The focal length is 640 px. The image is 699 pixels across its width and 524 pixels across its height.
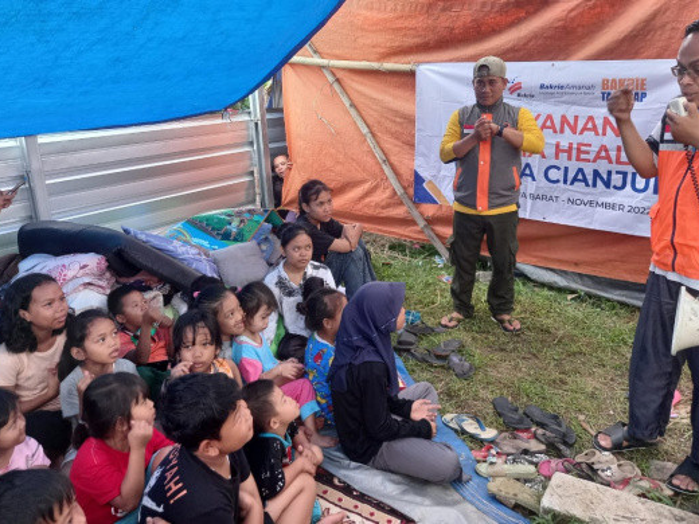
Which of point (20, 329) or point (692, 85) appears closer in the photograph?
point (692, 85)

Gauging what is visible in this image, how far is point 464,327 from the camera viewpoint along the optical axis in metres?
4.85

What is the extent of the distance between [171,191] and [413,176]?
7.77ft

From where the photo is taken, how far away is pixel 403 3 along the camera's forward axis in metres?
5.90

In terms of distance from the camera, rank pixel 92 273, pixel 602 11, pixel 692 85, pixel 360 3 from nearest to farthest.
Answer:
pixel 692 85
pixel 92 273
pixel 602 11
pixel 360 3

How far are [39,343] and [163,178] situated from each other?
2546 millimetres

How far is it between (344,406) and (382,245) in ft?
12.9

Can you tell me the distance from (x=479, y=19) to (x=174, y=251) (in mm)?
3247

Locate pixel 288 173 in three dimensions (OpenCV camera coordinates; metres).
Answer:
(-0.71, -1.02, 7.44)

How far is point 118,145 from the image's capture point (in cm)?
507

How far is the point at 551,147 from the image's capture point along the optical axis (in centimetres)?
529

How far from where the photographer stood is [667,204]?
274 centimetres

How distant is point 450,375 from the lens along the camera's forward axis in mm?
4167

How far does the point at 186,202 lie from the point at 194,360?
2.89 meters

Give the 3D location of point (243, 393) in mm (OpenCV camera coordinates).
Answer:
(-449, 558, 2731)

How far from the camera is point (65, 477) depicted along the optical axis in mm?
1942

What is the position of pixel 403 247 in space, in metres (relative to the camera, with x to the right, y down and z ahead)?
(0.57, -0.15, 6.69)

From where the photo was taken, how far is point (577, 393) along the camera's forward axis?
389 cm

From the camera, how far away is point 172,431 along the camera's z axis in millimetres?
2185

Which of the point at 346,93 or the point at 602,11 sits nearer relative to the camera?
the point at 602,11

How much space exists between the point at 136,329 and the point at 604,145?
371 cm

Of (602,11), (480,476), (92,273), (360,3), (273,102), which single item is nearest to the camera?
(480,476)

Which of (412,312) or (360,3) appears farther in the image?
(360,3)
